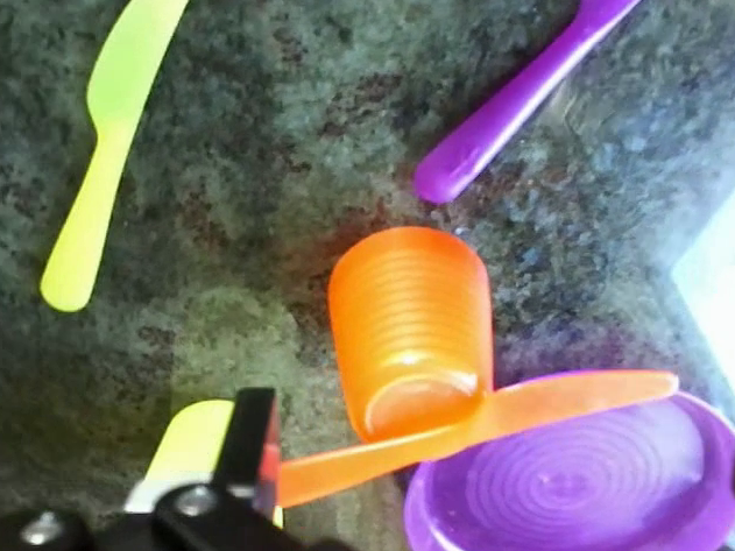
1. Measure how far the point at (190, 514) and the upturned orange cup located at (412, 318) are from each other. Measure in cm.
23.6 cm or so.
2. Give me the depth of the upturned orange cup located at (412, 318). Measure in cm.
About 34.2 cm.
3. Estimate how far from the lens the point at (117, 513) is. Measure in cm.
48.9 cm, roughly.
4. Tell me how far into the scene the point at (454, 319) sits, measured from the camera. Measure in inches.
It's 13.7 in away.
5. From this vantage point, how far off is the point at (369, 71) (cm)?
Estimated at 34.6 cm.
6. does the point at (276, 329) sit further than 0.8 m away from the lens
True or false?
false
